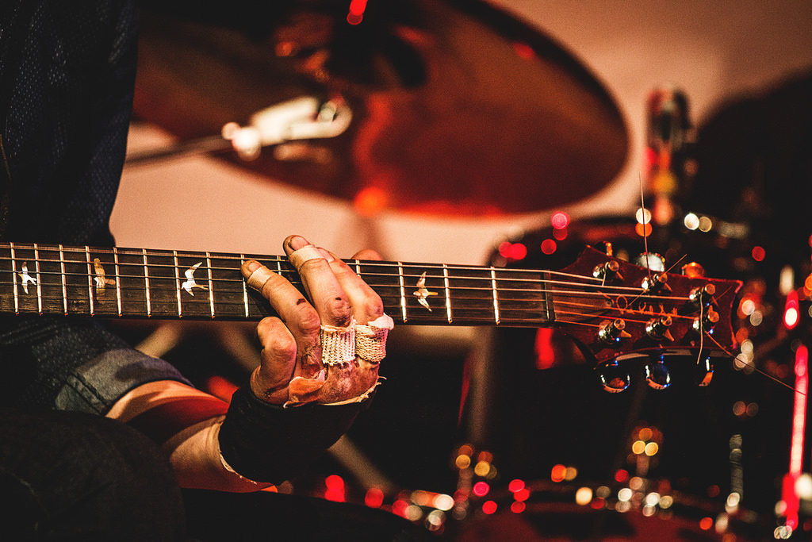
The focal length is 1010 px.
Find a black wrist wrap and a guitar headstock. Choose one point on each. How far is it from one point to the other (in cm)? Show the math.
Black wrist wrap: pixel (279, 435), depth ~ 68.8 cm
Guitar headstock: pixel (642, 317), depth ~ 77.0 cm
Difference in the image plane ~ 27.6 cm
Depth difference = 77.0 - 68.8 = 8.2 cm
Total distance = sqrt(difference in the image plane**2 + depth difference**2) = sqrt(27.6**2 + 8.2**2) = 28.8 cm
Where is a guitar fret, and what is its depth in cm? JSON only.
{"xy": [116, 280], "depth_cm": 68.4}
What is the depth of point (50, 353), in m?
0.799
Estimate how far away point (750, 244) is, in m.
1.012
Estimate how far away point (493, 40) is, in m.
0.982
